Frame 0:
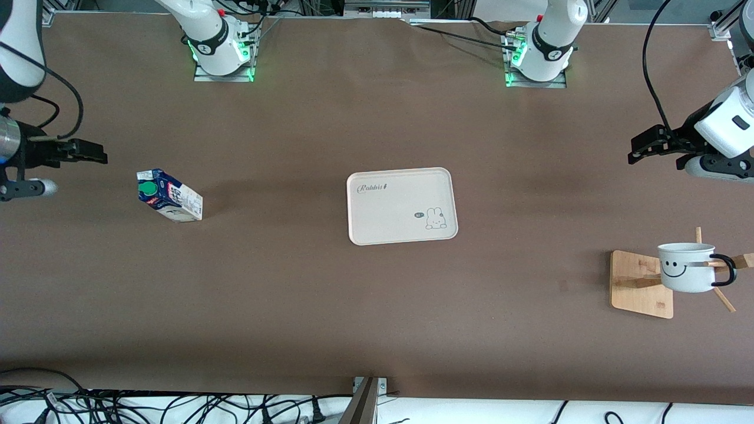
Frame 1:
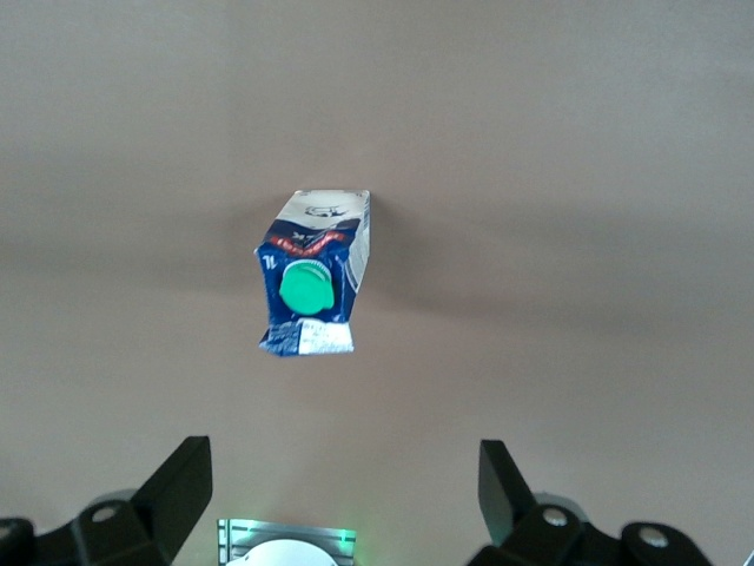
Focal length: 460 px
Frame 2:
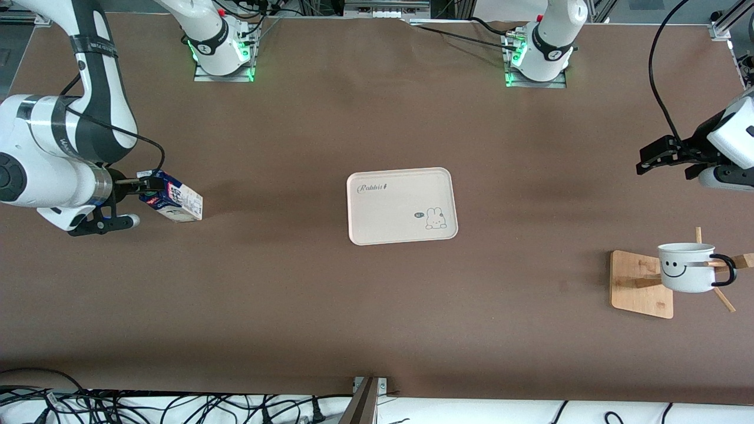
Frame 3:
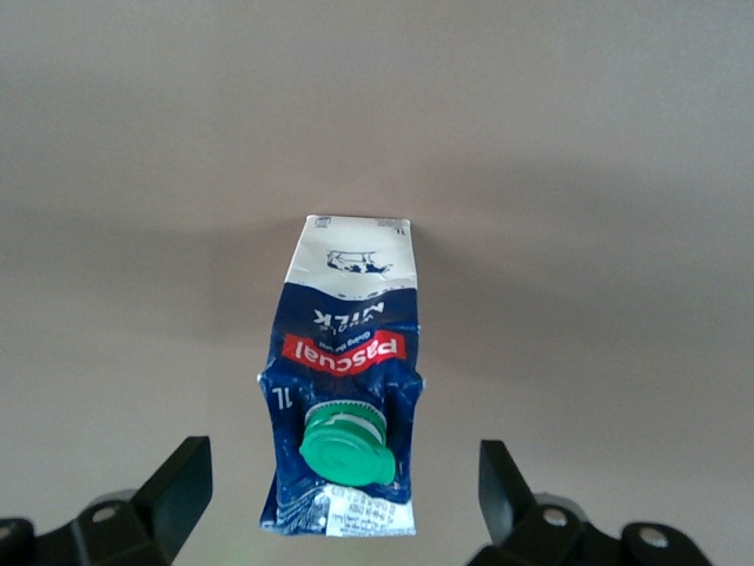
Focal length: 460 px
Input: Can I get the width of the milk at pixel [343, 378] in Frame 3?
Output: ~0.058 m
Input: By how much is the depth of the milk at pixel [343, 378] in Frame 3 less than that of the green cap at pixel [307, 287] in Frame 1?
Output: 0.105 m
